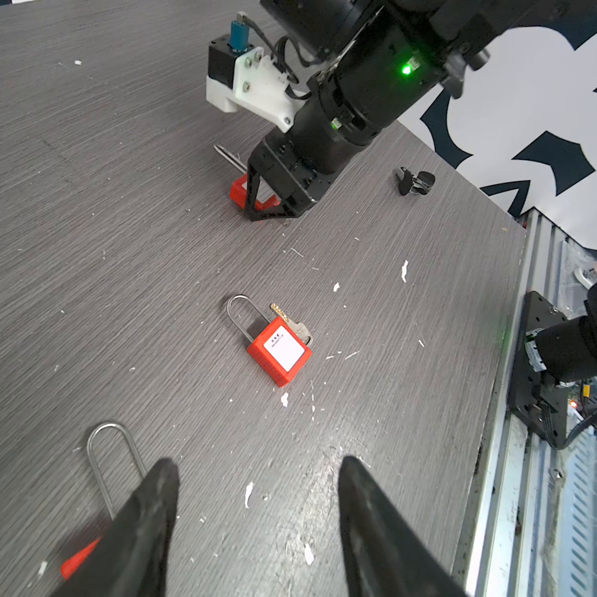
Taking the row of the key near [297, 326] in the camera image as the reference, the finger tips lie below it.
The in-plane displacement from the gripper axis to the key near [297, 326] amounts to 5 centimetres right and 10 centimetres down.
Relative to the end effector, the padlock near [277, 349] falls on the right.
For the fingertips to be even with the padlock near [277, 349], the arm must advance 18 centimetres.
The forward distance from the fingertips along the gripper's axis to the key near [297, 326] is 22 centimetres.
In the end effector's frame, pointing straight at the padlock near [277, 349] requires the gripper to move down.
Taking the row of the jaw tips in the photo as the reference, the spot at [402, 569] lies below it.
